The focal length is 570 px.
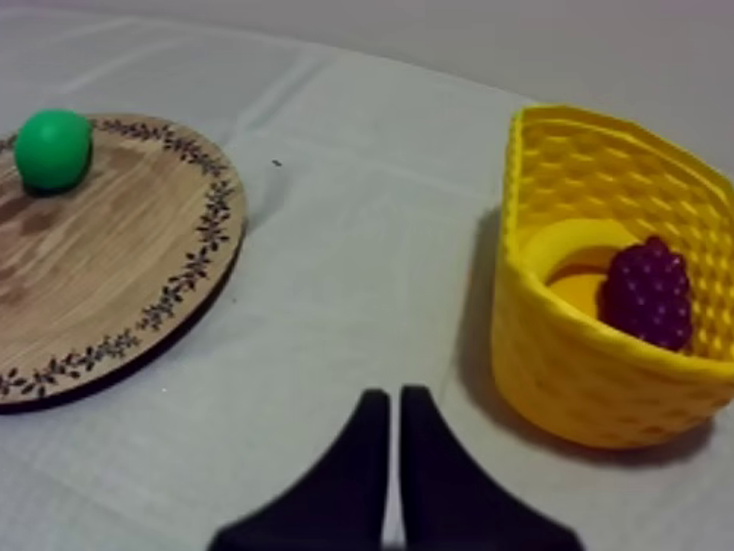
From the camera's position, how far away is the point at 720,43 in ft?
1.66

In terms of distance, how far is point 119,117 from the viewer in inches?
18.62

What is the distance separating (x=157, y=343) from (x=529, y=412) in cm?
21.4

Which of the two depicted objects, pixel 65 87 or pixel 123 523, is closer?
pixel 123 523

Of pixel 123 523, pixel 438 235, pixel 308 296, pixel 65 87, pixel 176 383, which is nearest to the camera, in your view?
pixel 123 523

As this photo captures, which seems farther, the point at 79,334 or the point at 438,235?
the point at 438,235

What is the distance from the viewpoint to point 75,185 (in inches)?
16.26

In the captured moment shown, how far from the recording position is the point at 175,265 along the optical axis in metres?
0.36

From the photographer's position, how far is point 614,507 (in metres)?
0.28

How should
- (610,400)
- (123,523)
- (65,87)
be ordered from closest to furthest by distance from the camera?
(123,523), (610,400), (65,87)

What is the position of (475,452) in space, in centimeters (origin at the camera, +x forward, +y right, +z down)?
(29.5, 5.8, 9.6)

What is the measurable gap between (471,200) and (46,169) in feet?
1.12

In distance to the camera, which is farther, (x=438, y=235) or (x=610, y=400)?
(x=438, y=235)

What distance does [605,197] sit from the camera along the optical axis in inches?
16.01

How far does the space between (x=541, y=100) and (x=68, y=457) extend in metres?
0.58

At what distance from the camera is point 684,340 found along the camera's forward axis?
32.5 centimetres

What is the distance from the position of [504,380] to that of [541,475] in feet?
0.19

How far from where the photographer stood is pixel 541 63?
585 mm

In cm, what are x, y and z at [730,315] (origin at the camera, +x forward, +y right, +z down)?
(32.1, 23.9, 2.7)

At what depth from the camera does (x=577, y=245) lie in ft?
1.27

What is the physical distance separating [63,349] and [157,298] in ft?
0.22

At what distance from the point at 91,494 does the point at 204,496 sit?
0.06 m

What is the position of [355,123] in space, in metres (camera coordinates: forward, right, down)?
(0.517, -0.012, -0.140)
